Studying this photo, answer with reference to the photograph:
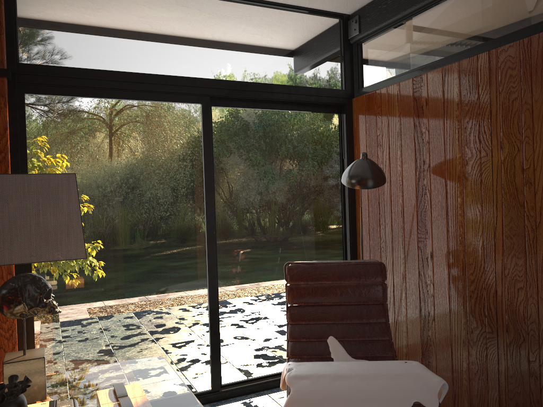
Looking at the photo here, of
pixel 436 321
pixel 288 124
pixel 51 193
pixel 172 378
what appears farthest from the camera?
pixel 288 124

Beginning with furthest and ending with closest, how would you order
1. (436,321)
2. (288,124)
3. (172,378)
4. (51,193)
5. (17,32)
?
(288,124), (436,321), (17,32), (172,378), (51,193)

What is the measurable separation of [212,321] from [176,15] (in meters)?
1.91

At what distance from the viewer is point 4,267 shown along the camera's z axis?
2.40m

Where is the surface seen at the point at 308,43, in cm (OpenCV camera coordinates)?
(26, -112, 328)

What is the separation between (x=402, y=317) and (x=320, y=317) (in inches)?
26.6

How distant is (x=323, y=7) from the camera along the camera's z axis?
129 inches

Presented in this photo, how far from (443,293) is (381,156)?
3.21 ft

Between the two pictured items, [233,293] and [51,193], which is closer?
[51,193]

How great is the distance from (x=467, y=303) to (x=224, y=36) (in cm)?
216

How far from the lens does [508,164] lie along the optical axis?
2287 millimetres

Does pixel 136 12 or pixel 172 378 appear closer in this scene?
pixel 172 378

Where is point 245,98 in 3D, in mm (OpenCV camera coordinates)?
(-167, -684, 3057)

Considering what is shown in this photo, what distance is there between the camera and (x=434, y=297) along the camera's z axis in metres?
2.76

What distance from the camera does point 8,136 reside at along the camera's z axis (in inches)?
94.8

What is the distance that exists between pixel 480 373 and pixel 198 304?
1639mm

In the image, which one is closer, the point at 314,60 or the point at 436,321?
the point at 436,321

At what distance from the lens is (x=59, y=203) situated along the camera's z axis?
58.2 inches

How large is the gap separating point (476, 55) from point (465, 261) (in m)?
1.09

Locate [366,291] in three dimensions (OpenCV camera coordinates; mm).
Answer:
(542, 503, 2677)

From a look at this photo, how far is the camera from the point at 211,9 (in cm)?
297

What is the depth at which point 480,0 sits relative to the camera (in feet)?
8.00

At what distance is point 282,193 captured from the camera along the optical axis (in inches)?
127
